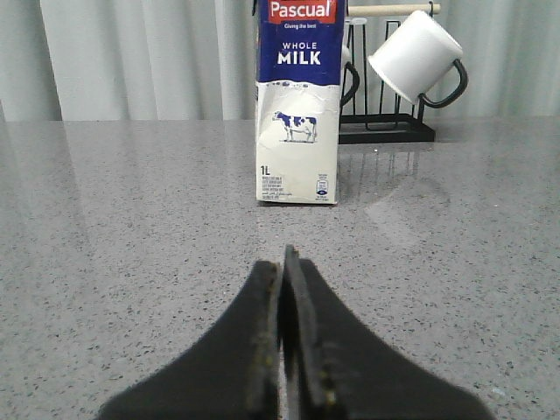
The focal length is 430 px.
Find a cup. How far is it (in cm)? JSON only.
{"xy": [415, 57], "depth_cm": 53.3}
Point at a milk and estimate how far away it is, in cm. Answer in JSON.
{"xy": [300, 32], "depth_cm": 34.7}
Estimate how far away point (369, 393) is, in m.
0.061
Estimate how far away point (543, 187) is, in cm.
43.0
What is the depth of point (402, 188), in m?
0.442
